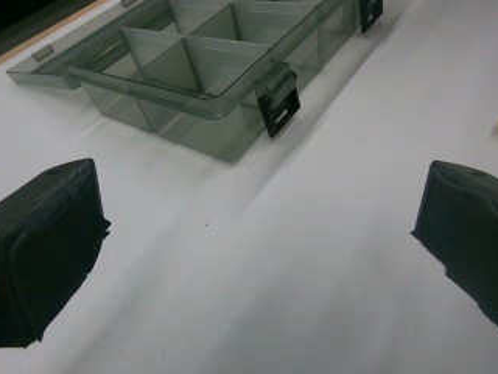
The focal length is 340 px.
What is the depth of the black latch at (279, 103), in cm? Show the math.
Real size ~ 2.9 cm
Opposite edges: (272, 70), (284, 123)
Size in pixels = sqrt((284 - 272)**2 + (123 - 70)**2) = 54 px
Depth = focal length * real size / size in pixels = 340 * 2.9 / 54 = 18.3 cm
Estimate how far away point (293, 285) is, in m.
0.129
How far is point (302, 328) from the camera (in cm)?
11.8
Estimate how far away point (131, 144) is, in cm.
21.2
